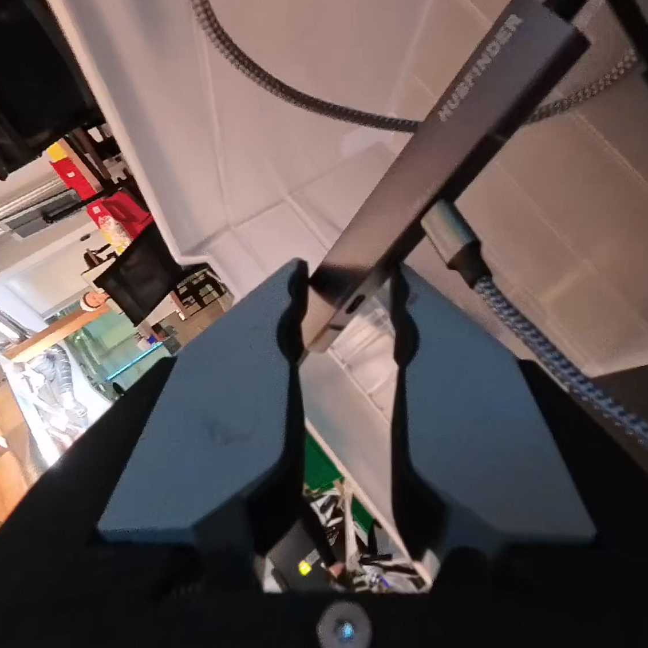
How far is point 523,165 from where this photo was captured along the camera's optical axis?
147mm

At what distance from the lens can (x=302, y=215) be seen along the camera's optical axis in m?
0.20

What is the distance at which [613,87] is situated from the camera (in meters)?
0.11

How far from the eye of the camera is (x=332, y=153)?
19.2 centimetres

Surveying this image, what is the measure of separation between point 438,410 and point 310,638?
4.2 centimetres

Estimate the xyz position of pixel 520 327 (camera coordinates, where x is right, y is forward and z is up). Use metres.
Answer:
(0.042, 0.095, -0.001)

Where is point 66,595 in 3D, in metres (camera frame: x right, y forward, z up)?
(-0.031, 0.059, -0.033)

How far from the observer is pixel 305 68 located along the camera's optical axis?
0.486 feet

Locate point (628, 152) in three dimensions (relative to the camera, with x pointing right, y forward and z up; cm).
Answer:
(8.1, 11.6, 4.6)

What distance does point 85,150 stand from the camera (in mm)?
2190

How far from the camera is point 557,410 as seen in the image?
3.17 inches

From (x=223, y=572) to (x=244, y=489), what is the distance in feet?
0.04

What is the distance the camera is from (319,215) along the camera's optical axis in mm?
198

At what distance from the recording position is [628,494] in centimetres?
6.7
